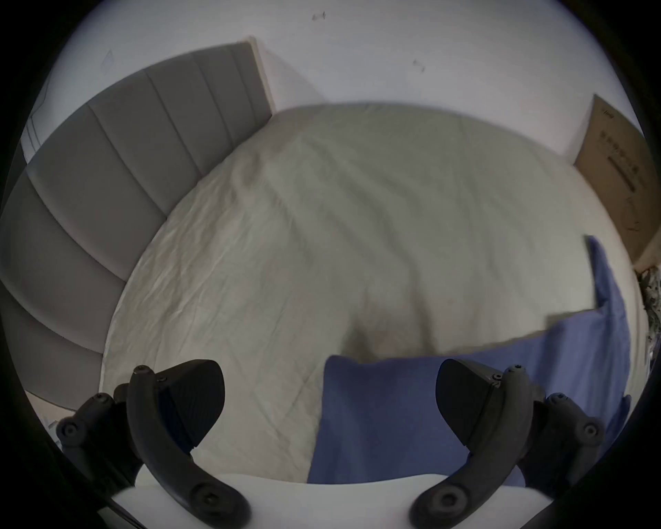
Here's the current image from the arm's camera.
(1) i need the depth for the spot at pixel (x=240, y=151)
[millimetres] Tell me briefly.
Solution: 397 mm.
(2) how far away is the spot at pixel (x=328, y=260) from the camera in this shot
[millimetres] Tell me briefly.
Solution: About 193 mm.
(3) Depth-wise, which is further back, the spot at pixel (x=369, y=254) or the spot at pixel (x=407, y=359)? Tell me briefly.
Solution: The spot at pixel (x=369, y=254), I'd say.
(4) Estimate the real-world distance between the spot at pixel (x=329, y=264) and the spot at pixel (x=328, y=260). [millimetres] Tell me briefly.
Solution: They're about 5 mm apart.
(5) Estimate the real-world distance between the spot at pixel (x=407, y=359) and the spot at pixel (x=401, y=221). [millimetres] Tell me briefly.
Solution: Straight line: 145 mm.
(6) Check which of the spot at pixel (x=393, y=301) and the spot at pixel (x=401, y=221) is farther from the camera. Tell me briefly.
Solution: I think the spot at pixel (x=401, y=221).
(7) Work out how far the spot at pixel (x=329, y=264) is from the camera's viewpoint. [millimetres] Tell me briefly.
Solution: It's about 190 mm away.
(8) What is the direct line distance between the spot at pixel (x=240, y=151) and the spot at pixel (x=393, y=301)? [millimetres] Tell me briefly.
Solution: Looks like 480 mm.
